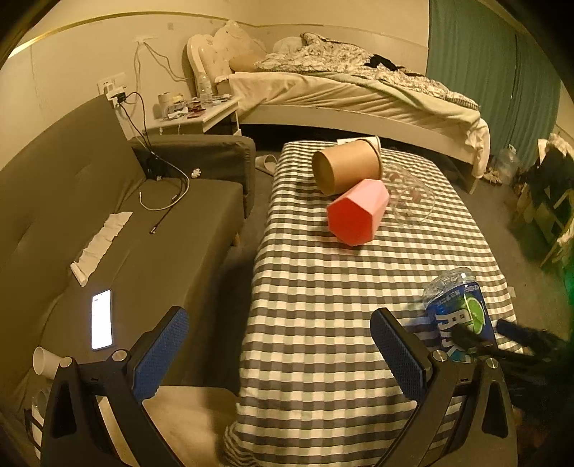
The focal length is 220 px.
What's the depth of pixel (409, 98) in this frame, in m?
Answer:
0.94
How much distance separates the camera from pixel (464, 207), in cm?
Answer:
33
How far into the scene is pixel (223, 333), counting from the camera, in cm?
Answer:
68
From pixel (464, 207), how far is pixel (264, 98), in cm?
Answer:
129
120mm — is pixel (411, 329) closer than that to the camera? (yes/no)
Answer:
no
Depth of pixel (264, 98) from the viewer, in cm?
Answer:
118
